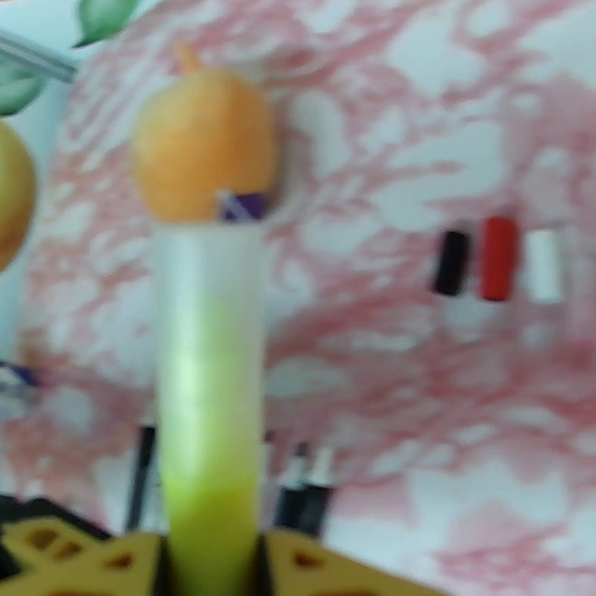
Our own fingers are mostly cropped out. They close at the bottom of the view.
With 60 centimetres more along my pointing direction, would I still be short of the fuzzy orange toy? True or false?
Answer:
False.
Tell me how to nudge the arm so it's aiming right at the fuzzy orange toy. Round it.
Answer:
Left: 1 centimetre and up: 2 centimetres.
